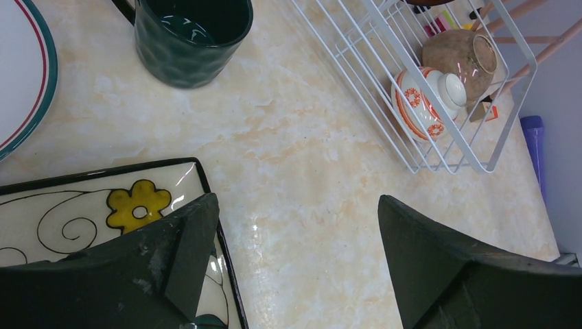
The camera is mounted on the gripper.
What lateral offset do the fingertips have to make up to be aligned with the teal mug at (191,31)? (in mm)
left 108 mm
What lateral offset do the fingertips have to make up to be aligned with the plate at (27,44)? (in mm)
left 205 mm
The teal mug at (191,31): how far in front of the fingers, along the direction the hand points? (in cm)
21.8 cm
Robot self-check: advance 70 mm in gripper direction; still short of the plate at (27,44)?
yes
